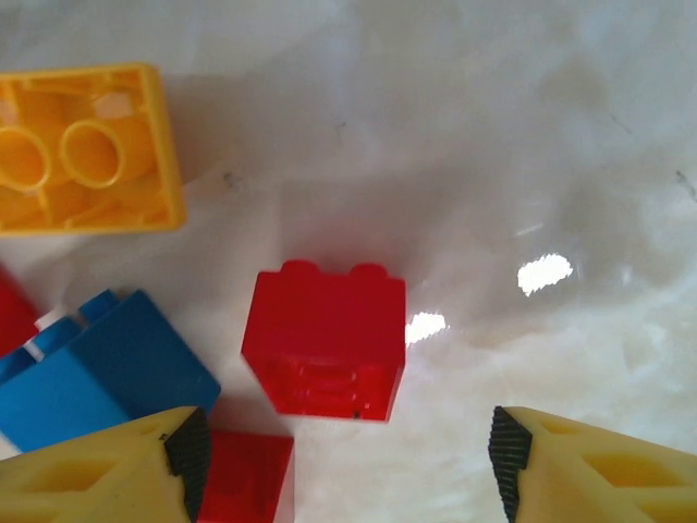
Reading the photo row by row from the top, which of the small red brick at 325,343 or the upturned yellow brick at 82,147 would you reach first?
Options: the small red brick | the upturned yellow brick
=> the upturned yellow brick
Which horizontal direction in the image must a gripper holding the small red brick at 325,343 go to deliver it to the upturned yellow brick at 82,147, right or left?
Options: right | left
=> left
If the small red brick at 325,343 were exchanged with the upturned yellow brick at 82,147, would the small red brick at 325,343 have to travel rightward in the camera's view?
Options: no | yes
=> no
